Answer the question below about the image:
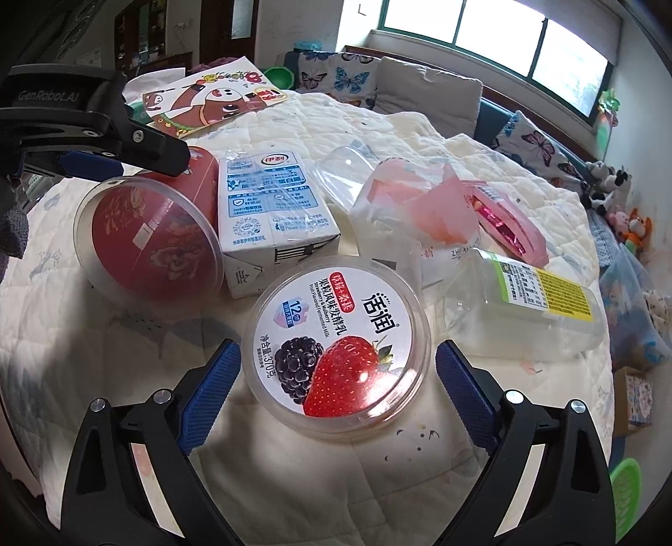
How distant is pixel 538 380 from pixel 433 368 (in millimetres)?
94

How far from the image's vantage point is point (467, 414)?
73 millimetres

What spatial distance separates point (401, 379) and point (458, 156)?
1.245 feet

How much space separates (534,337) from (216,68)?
642mm

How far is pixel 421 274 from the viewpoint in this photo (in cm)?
15.9

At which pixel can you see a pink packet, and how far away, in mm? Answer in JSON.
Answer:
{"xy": [508, 223], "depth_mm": 207}

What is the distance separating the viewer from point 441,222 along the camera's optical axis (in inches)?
6.05

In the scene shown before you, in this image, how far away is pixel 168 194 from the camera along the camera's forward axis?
0.089m

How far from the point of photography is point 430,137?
0.381 m

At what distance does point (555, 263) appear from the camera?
0.226 metres

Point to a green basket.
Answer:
(626, 492)

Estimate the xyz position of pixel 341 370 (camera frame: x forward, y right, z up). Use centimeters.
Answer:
(10.2, 0.1, -4.1)

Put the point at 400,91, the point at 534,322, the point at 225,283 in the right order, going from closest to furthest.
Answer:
the point at 534,322, the point at 225,283, the point at 400,91

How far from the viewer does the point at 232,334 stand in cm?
13.5

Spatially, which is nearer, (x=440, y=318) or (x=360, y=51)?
(x=440, y=318)

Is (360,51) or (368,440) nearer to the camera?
(368,440)

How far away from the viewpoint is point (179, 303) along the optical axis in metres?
0.135

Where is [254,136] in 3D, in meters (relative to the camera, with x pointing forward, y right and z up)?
(0.306, -0.114, 0.183)

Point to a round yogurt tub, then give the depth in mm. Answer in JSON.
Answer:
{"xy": [340, 340], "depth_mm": 109}

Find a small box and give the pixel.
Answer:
[639,399]

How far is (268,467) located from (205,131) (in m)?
0.417

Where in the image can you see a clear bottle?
[529, 303]
